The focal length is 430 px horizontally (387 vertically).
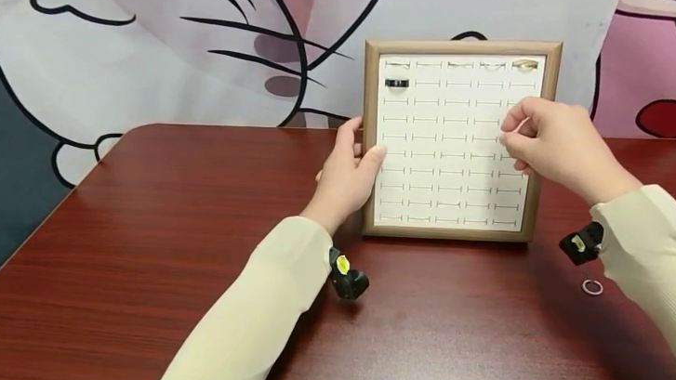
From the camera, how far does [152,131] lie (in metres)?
0.751

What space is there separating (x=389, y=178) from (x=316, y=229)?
13.0 cm

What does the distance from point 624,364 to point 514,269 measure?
0.144 m

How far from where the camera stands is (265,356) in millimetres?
334

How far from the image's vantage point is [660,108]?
61.1 cm

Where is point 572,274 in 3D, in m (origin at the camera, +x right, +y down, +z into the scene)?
(0.260, 0.104, 0.458)

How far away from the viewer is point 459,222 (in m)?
0.488

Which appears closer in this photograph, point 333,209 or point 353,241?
point 333,209

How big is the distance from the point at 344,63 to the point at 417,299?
38.4cm

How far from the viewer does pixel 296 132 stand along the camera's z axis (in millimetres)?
729

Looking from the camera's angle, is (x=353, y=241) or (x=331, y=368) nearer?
(x=331, y=368)

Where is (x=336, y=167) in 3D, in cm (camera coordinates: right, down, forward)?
(-0.1, -2.5, 44.5)

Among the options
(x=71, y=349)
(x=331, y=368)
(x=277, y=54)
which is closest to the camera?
(x=331, y=368)

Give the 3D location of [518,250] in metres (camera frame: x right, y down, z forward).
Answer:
(0.213, 0.079, 0.495)

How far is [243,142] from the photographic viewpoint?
27.88 inches

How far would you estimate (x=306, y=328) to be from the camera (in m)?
0.428

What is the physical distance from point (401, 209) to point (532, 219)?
147 millimetres

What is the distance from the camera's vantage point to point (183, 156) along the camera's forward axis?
68.6cm

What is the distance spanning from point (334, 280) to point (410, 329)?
97 millimetres

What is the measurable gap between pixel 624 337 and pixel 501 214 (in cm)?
17.9

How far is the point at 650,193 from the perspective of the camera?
0.302m

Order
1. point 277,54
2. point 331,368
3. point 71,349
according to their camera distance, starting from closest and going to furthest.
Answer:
point 331,368, point 71,349, point 277,54
